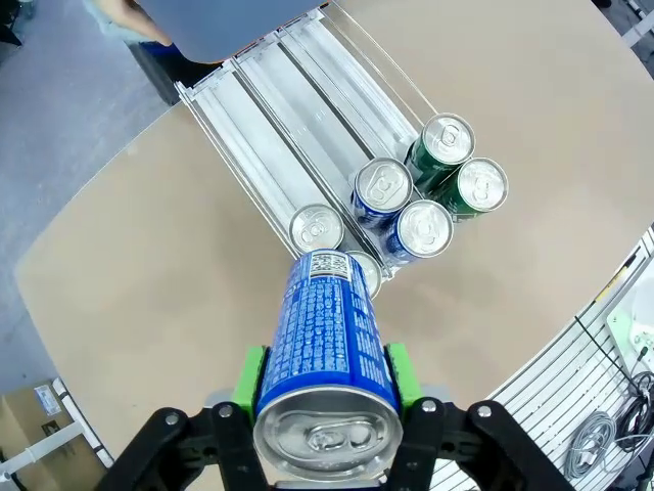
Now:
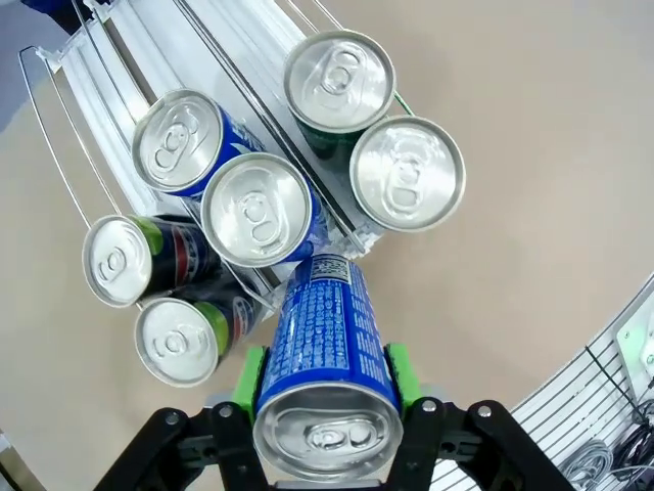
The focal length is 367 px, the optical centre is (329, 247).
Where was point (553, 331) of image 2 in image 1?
[557, 300]
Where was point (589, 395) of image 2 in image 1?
[590, 370]
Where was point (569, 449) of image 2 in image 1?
[578, 419]
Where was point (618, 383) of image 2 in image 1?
[614, 359]
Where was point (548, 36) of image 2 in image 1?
[545, 101]
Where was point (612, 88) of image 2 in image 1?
[589, 134]
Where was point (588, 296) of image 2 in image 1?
[579, 275]
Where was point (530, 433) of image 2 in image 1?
[546, 401]
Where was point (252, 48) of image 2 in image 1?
[358, 108]
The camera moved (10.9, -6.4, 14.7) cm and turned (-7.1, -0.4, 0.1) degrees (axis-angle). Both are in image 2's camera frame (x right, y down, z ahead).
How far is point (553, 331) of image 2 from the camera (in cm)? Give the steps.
Same point in image 1: (557, 300)
Lens distortion: too large to triangulate
Depth by eye ≈ 30.5 cm
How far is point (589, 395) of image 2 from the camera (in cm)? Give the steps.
Same point in image 1: (590, 370)
Lens distortion: too large to triangulate
Depth by eye ≈ 44.3 cm
